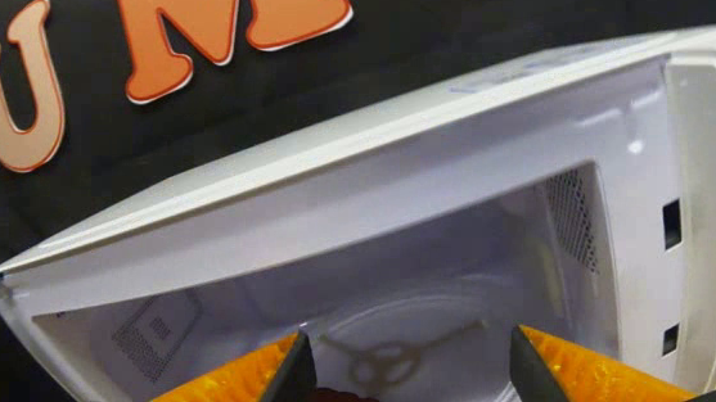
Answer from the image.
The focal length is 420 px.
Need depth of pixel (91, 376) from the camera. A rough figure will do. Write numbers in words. Eighteen centimetres.
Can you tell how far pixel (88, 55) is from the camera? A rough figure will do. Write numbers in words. Fifty-one centimetres.
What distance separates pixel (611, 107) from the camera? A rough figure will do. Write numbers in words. Ten centimetres.
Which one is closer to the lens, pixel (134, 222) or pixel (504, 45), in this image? Pixel (134, 222).
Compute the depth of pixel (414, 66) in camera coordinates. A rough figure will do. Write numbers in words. Fifty-one centimetres.
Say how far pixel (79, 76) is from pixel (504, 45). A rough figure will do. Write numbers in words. Sixty-five centimetres.
